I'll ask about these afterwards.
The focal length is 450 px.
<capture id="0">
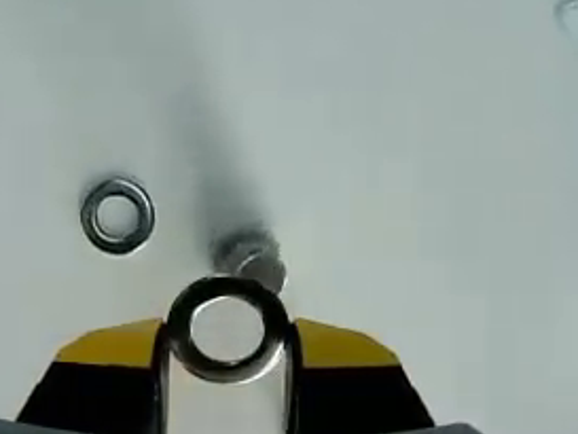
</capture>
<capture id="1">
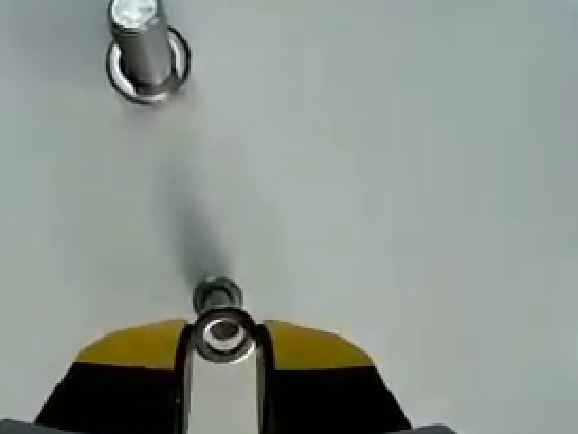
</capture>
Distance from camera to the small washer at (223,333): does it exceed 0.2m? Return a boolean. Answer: False
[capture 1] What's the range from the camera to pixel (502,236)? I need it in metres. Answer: ~0.221m.
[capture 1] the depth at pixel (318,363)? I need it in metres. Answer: ~0.094m.
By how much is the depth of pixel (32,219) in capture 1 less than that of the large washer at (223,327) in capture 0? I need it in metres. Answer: 0.042m.
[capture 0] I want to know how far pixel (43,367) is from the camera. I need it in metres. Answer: ~0.200m.
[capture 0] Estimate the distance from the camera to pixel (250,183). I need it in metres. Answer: ~0.219m.
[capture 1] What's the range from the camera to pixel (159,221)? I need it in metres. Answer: ~0.187m.
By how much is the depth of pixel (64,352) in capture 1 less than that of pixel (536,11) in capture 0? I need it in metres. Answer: 0.081m.
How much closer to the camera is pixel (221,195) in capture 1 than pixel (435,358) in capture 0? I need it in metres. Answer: 0.047m.
